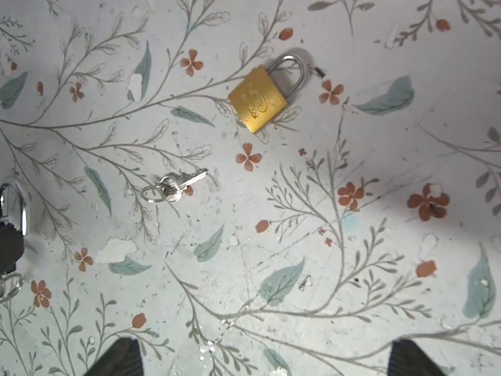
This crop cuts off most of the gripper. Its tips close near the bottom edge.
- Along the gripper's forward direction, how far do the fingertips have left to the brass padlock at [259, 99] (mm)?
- Roughly 112 millimeters.
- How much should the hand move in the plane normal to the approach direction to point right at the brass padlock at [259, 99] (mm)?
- 1 millimeter left and 34 millimeters up.
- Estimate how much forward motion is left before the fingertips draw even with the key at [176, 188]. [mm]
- Approximately 116 millimeters.
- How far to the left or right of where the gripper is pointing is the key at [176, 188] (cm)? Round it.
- 5 centimeters left.
